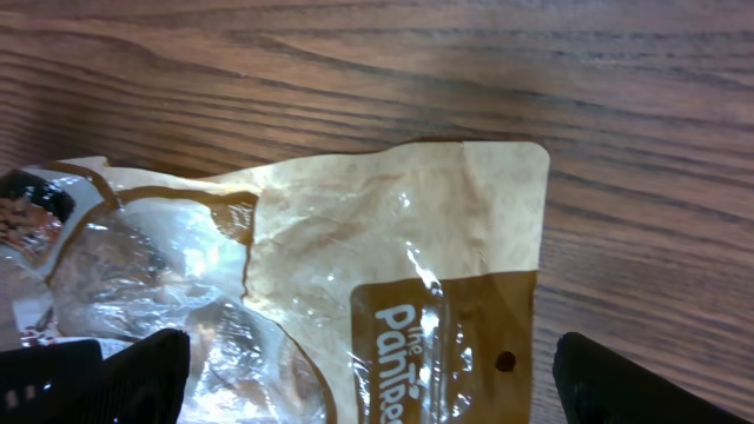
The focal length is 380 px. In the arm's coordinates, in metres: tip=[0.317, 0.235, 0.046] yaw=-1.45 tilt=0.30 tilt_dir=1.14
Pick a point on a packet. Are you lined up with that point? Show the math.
Packet: at (381, 278)
Spot straight below the gripper: (406, 274)
Error right in the image: about -0.009 m
Error up in the image: about -0.003 m
Image right, in the arm's axes = (cos(yaw), sin(yaw)) = (cos(-1.45), sin(-1.45)) = (0.121, -0.993)
Image up, in the arm's axes = (-sin(yaw), cos(yaw)) = (0.993, 0.121)
Move = error right * image right + error up * image up = -0.009 * (0.121, -0.993) + (-0.003) * (0.993, 0.121) = (-0.004, 0.009) m
Target = tip + move = (0.317, 0.235) + (-0.004, 0.009) = (0.313, 0.244) m
Length of the move = sqrt((-0.004)^2 + 0.009^2) = 0.010 m
Lined up (within 0.02 m)? 0.010 < 0.02, so yes
